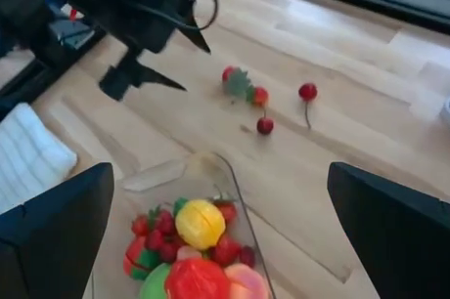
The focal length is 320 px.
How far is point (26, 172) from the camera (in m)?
0.471
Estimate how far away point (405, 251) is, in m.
0.075
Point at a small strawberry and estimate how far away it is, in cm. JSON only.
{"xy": [155, 240], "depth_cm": 35.6}
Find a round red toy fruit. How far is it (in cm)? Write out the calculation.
Position in the image: (198, 280)
Opposite edges: (167, 277), (227, 277)
Span in the image = 227 - 167 = 60 px
Actual span ≈ 5.8 cm
Depth = focal length × actual span / span in the image = 320 × 5.8 / 60 = 30.9 cm
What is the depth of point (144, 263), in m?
0.352
